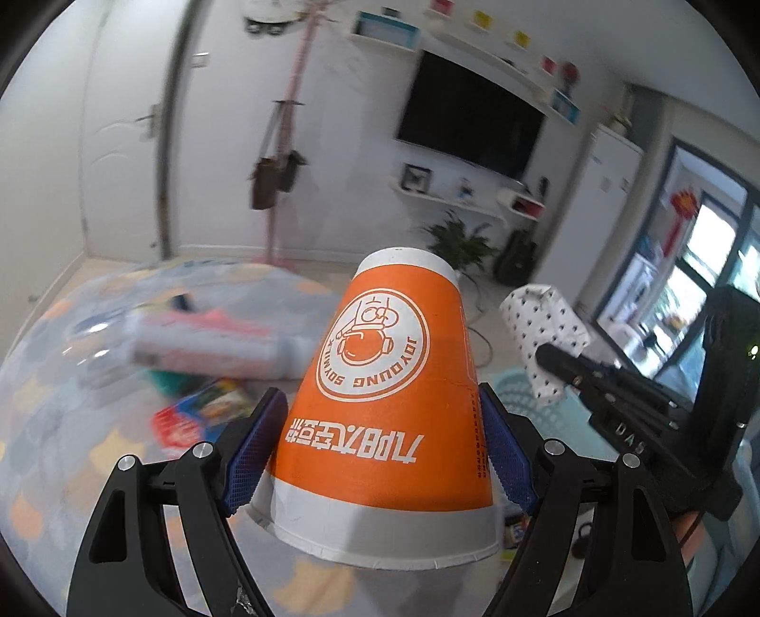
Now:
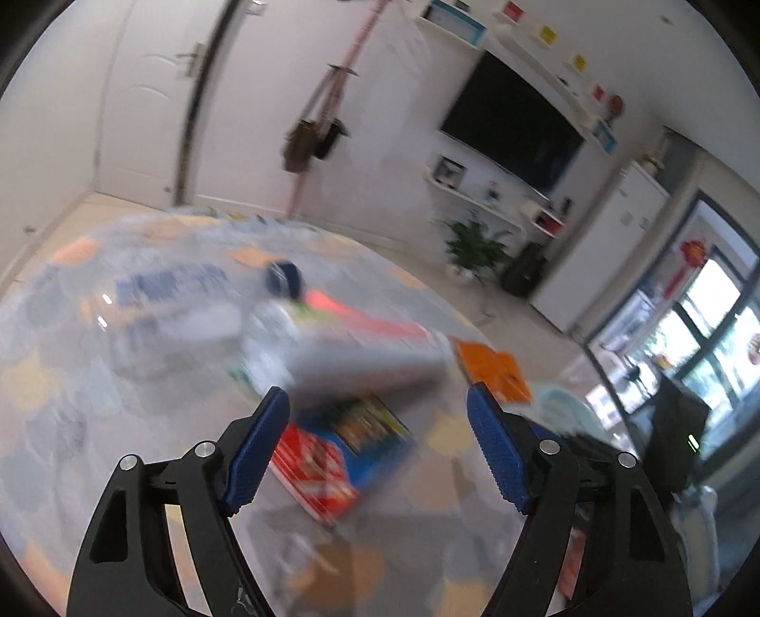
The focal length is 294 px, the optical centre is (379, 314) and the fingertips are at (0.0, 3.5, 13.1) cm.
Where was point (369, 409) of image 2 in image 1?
[231, 394]
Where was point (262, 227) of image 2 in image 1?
[188, 269]
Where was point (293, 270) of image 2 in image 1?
[182, 298]
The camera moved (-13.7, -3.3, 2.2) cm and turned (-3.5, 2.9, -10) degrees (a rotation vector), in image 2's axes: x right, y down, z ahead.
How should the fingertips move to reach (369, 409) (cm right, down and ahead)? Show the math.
Match in image 1: (231, 394)
Lens distortion: too large to triangulate
Depth ≈ 19.0 cm
Right of the camera ≈ -0.7 cm
Down from the camera ≈ 6.4 cm
From the fingertips = (right, down, depth) - fingertips = (-0.7, 6.4, 19.0) - (0.0, 3.5, 13.1) = (-0.7, 2.9, 5.9) cm
Would the fingertips close on that exact spot? no
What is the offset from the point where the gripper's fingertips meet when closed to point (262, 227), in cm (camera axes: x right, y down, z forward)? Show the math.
Match in image 1: (188, 269)
Lens distortion: too large to triangulate
Depth ≈ 30.5 cm
Right of the camera ≈ -13.3 cm
Down from the camera ≈ -10.0 cm
From the fingertips = (right, down, depth) - fingertips = (-13.3, -10.0, 30.5) - (0.0, 3.5, 13.1) = (-13.3, -13.5, 17.4) cm
Would the fingertips close on that exact spot? no
